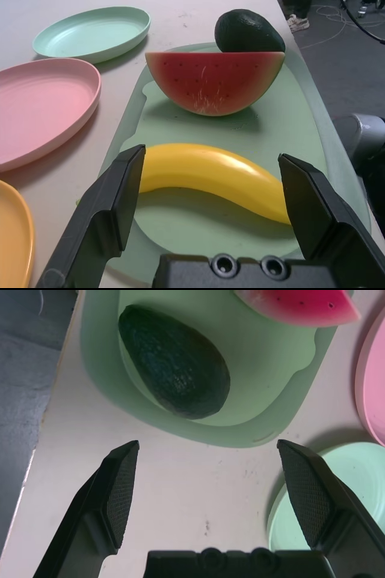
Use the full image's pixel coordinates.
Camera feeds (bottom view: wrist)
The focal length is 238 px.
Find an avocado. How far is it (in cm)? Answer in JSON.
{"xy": [175, 362], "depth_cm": 15.5}
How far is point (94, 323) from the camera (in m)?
0.170
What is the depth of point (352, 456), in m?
0.266
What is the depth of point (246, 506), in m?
0.272
